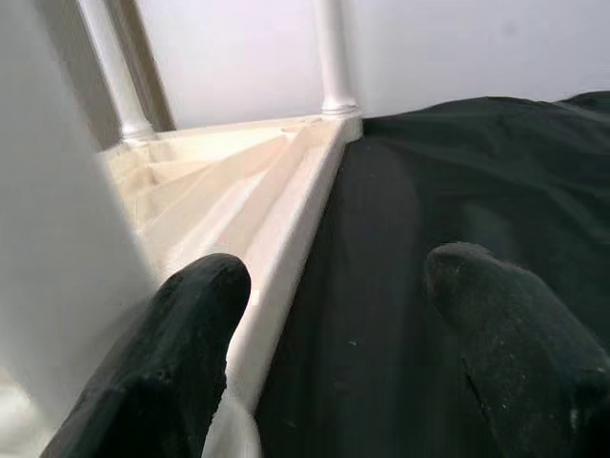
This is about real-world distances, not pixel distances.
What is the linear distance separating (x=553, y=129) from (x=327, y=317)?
1.256 ft

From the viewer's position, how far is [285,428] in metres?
0.151

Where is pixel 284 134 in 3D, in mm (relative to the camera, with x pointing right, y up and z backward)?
(-27, 123, -523)

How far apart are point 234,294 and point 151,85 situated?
642mm

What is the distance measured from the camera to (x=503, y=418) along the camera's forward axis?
2.71 inches

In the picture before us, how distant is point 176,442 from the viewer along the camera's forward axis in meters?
0.061

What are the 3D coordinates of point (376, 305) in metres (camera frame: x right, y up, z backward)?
(0.040, -0.045, -0.212)

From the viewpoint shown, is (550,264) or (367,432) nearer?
(367,432)

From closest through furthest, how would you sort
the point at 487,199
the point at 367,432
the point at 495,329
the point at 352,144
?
the point at 495,329, the point at 367,432, the point at 487,199, the point at 352,144

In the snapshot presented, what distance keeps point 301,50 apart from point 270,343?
1.587ft

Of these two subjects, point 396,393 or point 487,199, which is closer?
point 396,393

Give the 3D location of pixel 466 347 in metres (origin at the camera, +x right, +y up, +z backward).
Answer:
(0.035, -0.027, -0.083)

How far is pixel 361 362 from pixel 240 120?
522 millimetres

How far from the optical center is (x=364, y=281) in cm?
23.4

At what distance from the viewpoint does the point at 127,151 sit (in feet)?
1.827

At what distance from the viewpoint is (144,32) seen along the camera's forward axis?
605 millimetres

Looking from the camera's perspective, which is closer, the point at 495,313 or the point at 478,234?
the point at 495,313

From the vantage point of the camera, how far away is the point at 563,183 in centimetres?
30.4

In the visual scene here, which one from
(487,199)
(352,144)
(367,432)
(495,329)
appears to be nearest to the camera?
(495,329)

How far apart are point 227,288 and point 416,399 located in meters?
0.109

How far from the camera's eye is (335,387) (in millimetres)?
166

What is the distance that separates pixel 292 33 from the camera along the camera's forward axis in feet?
1.815

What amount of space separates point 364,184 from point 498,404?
1.052 feet
